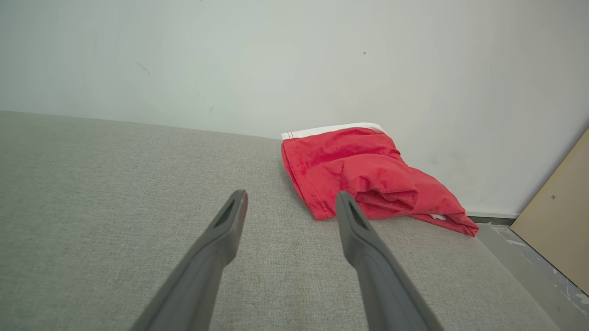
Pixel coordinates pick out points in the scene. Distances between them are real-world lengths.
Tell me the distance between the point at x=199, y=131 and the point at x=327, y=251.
Close to 31.7 cm.
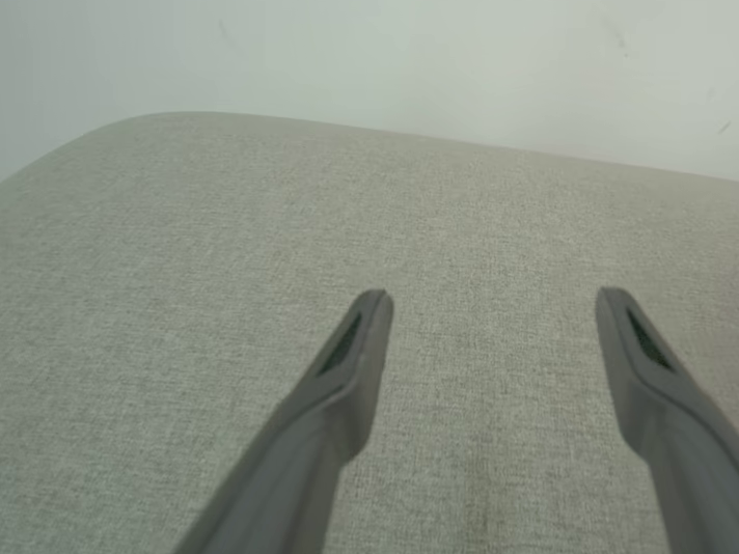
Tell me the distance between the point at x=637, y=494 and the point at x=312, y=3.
Close to 53.6 cm.
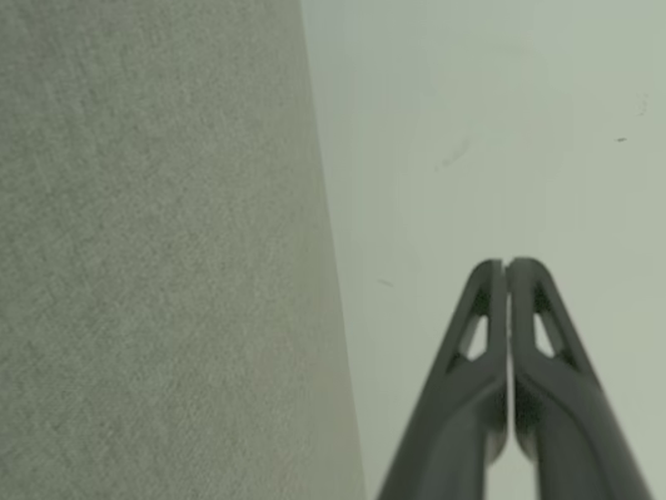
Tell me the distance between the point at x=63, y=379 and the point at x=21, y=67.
Close to 8.1 cm.
